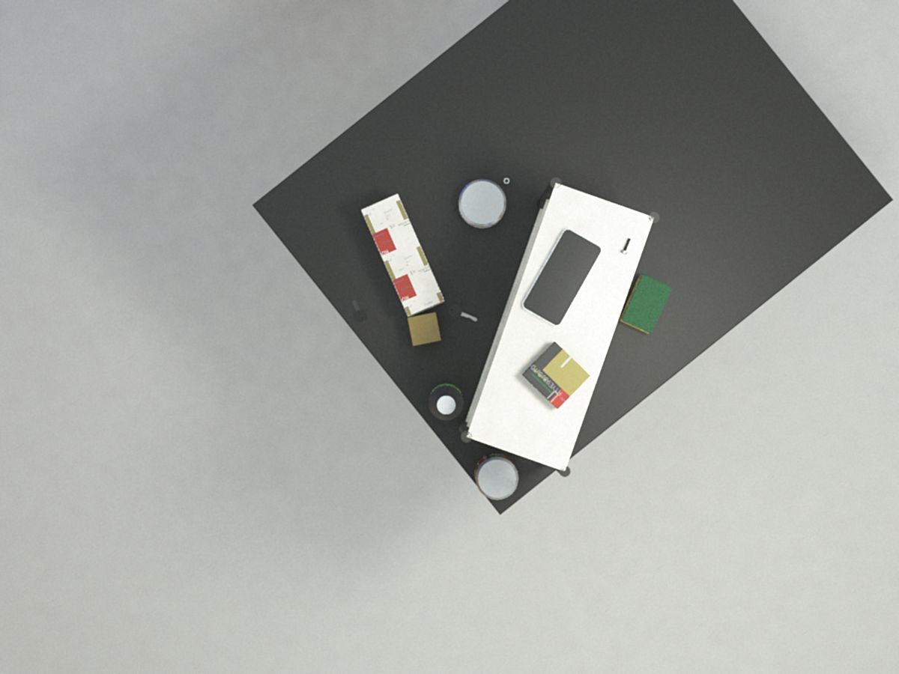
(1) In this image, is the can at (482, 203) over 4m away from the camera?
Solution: no
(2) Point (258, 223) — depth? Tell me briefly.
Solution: Maybe 3.2m.
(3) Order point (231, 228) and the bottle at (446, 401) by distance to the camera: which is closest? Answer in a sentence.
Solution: The bottle at (446, 401) is nearer.
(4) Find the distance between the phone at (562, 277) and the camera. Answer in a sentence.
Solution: The depth is 2.1m.
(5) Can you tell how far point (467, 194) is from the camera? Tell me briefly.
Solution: 2.4m.
